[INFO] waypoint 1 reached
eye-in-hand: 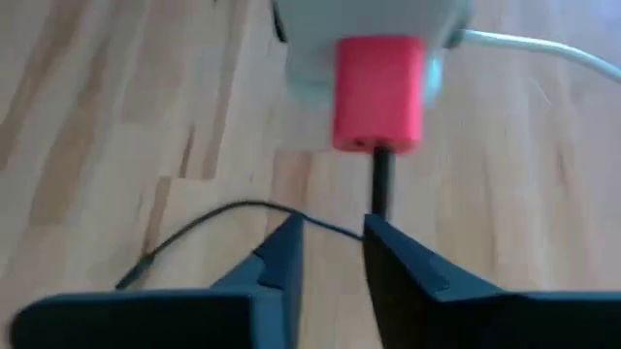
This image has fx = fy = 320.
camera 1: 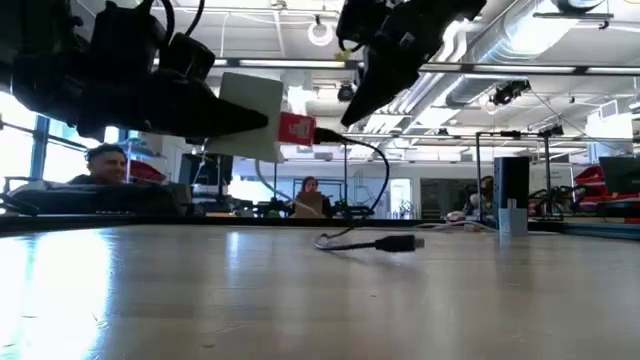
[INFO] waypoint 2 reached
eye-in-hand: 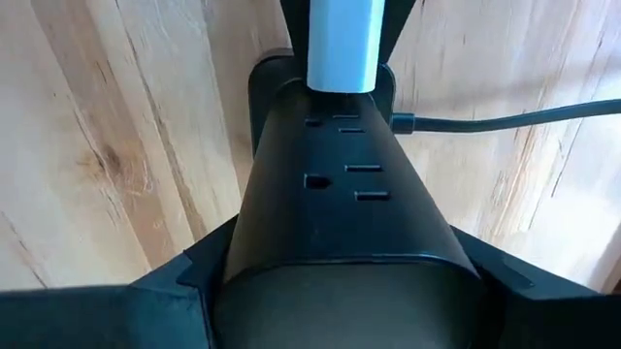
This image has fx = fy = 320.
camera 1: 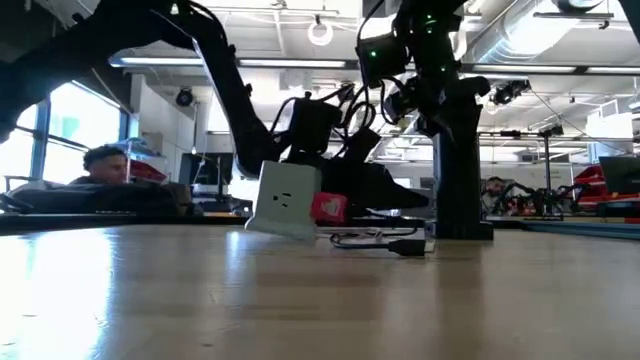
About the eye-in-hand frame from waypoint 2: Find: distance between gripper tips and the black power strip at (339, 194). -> 4.0 centimeters
